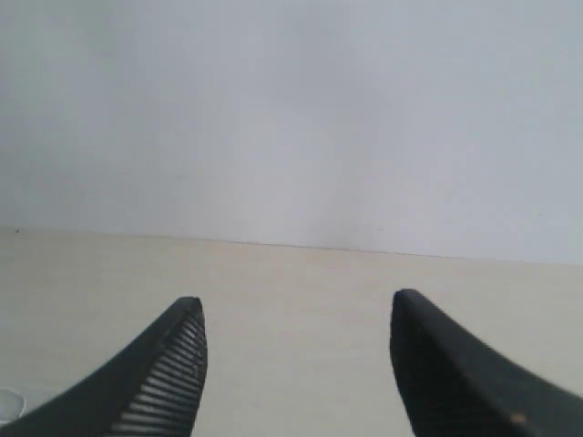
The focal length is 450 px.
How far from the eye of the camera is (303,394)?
0.507 m

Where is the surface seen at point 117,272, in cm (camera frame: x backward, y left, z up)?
(-75.5, 28.9, -12.1)

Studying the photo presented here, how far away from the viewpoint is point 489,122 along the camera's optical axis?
56.3 cm

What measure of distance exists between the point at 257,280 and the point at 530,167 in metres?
0.413

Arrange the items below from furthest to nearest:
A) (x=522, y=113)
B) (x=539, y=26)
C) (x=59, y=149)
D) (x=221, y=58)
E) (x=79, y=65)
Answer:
(x=59, y=149) → (x=79, y=65) → (x=221, y=58) → (x=522, y=113) → (x=539, y=26)

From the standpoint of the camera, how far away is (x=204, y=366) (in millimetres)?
95

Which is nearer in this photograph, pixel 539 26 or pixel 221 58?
pixel 539 26

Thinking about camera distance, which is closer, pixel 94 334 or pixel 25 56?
pixel 94 334

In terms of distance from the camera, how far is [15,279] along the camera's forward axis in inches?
30.22

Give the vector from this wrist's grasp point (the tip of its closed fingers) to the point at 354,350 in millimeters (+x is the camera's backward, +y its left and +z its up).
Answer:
(-435, -78, -152)

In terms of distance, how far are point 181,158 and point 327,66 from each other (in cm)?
28.9

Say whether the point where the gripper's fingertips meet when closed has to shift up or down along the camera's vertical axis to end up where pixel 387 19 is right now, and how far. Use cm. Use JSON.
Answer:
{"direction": "up", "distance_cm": 24.6}

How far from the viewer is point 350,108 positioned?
1.987ft

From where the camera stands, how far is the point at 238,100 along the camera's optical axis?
0.645m

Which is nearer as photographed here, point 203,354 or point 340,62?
point 203,354

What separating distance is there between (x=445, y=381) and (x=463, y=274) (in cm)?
62.9

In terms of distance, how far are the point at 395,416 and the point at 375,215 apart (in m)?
0.603

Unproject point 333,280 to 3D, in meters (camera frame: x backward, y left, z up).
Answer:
(-0.678, -0.066, -0.122)

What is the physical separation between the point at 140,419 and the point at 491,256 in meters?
0.689

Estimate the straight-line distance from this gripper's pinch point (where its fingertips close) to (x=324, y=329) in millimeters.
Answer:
495

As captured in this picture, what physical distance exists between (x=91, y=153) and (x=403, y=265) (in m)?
0.550

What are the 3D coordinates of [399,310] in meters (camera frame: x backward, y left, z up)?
(-0.106, -0.026, -0.026)

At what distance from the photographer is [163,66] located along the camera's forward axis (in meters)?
0.647

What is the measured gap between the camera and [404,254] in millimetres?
716

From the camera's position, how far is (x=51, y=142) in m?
0.782

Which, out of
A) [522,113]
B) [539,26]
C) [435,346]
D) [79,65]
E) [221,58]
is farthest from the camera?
[79,65]

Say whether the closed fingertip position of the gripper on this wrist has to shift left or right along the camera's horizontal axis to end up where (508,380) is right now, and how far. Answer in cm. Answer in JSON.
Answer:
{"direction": "right", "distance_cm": 3.4}
